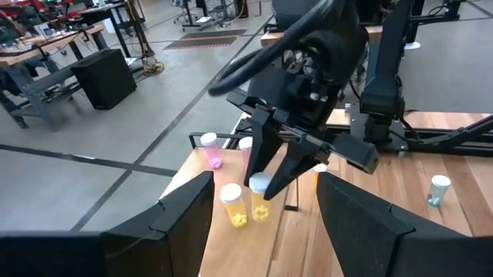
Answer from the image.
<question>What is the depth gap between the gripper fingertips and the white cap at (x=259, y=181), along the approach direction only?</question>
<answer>Approximately 14.0 centimeters.</answer>
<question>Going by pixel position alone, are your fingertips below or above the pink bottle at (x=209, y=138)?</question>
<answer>Below.</answer>
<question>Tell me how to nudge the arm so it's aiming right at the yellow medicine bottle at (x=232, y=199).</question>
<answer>Left by 3.0 centimeters; down by 11.4 centimeters.</answer>
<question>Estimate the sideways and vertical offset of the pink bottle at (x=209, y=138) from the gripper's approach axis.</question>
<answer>Left by 7.3 centimeters; down by 7.9 centimeters.</answer>
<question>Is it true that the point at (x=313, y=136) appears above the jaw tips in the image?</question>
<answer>Yes.</answer>
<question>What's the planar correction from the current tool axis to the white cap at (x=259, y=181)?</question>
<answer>Right by 0.1 centimeters; down by 7.7 centimeters.</answer>
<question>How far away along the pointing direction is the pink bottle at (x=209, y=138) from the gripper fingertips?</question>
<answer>Approximately 28.4 centimeters.</answer>
